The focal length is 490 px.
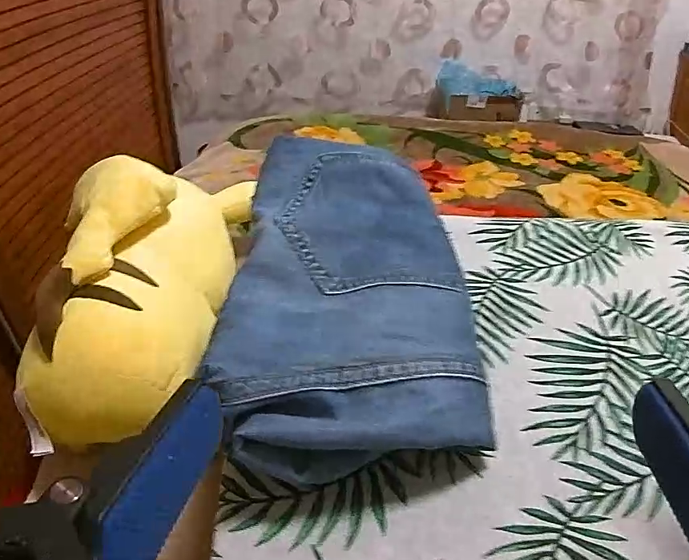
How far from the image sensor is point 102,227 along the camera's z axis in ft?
1.595

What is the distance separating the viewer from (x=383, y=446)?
0.712 feet

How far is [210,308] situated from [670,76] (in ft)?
7.387

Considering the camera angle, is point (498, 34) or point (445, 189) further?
point (498, 34)

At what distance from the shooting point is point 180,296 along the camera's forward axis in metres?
0.517

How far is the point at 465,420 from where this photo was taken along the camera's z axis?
8.92 inches

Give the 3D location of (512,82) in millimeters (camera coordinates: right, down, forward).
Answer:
(675, -816, 1844)

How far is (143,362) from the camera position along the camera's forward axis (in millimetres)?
425

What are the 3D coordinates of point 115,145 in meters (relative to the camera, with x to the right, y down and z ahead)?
(-0.447, -0.246, 0.855)

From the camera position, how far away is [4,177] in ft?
1.766

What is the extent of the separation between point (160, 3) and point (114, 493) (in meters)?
1.148

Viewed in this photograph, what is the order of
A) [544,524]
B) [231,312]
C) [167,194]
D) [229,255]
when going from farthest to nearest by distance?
[229,255] > [167,194] > [231,312] > [544,524]

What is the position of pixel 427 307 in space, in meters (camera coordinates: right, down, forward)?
(0.048, 0.016, 0.285)

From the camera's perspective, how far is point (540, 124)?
4.406 feet

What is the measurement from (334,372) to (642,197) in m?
1.068

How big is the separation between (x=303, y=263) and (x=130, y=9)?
84.1 centimetres

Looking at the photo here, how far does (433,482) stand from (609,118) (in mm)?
2169

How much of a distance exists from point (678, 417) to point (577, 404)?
0.202 metres

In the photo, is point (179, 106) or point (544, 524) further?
point (179, 106)

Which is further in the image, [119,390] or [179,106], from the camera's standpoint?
[179,106]

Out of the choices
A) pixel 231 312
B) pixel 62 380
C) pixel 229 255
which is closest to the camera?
pixel 231 312

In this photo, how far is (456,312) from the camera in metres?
0.286

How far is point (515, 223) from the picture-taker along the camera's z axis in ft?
1.377
